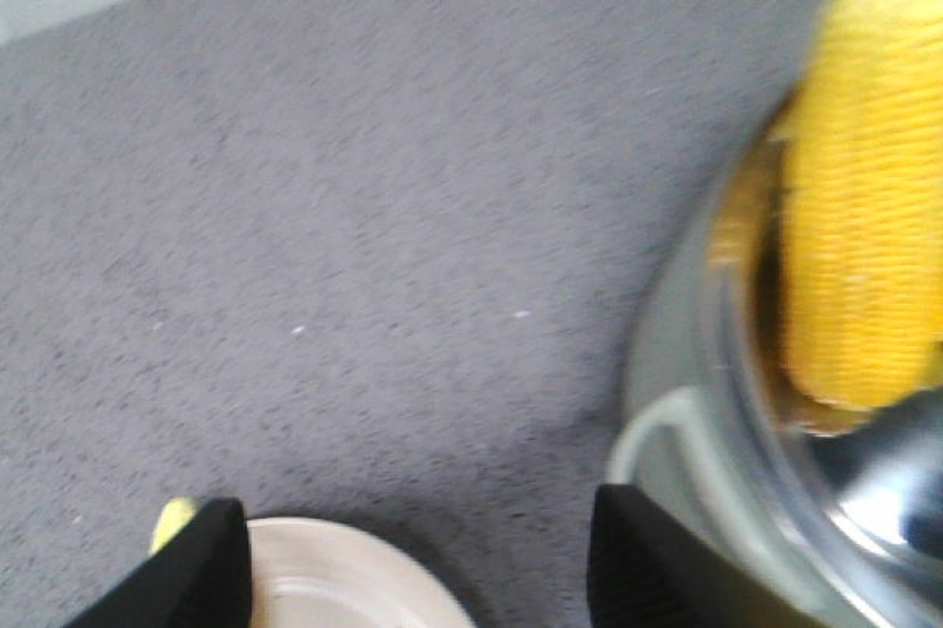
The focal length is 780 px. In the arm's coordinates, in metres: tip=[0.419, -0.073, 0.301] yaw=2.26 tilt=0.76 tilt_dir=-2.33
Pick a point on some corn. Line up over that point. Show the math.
Corn: pixel (864, 157)
Going straight down, the gripper lands at: (463, 609)
Error right in the image ~ 0.115 m
Error up in the image ~ 0.111 m
Image right, in the arm's axes = (cos(yaw), sin(yaw)) = (cos(2.26), sin(2.26)) = (-0.636, 0.772)
Image up, in the arm's axes = (-sin(yaw), cos(yaw)) = (-0.772, -0.636)
Move = error right * image right + error up * image up = 0.115 * (-0.636, 0.772) + 0.111 * (-0.772, -0.636) = (-0.159, 0.018) m
Goal = tip + move = (0.419, -0.073) + (-0.159, 0.018) = (0.260, -0.055) m
Distance to move = sqrt((-0.159)**2 + 0.018**2) = 0.160 m
Lined up before moving (within 0.02 m)? 0.160 >= 0.02, so no
